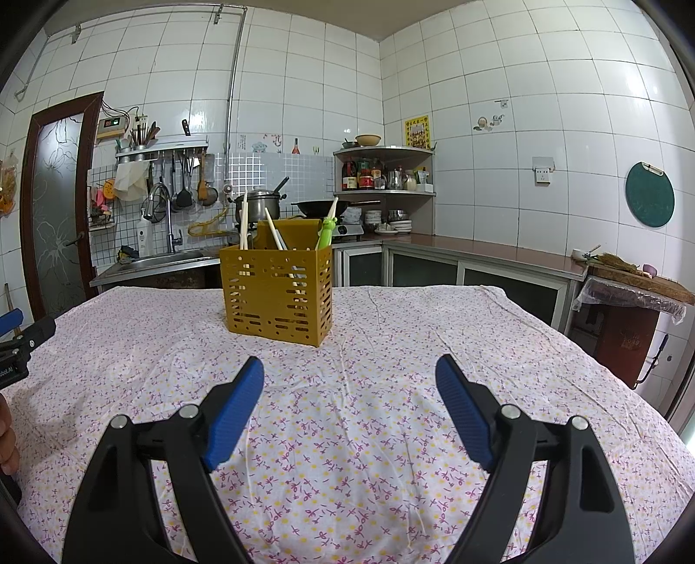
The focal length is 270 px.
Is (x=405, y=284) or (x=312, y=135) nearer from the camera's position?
(x=405, y=284)

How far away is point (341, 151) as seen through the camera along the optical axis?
5.914ft

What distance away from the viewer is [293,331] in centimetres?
36.5

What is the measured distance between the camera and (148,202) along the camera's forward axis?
97.4 cm

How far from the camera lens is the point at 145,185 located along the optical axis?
1.101 meters

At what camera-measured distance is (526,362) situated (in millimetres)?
282

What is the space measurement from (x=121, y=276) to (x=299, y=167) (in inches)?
53.85

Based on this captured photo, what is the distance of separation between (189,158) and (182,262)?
75.0 cm

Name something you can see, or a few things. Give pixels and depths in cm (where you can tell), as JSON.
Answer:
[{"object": "mustard-yellow slotted utensil holder", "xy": [278, 295], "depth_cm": 35.6}, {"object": "green frog-topped utensil", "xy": [327, 230], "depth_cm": 39.0}, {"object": "flowered tablecloth", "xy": [374, 330], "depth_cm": 40.2}, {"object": "cutting board", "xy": [639, 278]}]

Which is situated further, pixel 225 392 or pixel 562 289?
pixel 562 289

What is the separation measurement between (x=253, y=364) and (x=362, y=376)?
0.206 meters

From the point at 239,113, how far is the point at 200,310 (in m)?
1.556

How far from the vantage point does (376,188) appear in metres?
1.791

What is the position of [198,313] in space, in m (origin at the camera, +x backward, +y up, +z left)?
(-0.447, -0.054, 0.282)

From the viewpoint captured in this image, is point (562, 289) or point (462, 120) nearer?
point (562, 289)

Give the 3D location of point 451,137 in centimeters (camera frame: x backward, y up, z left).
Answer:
(-159.9, 105.8, -73.5)

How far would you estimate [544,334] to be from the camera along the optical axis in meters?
0.339

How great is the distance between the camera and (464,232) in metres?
1.702
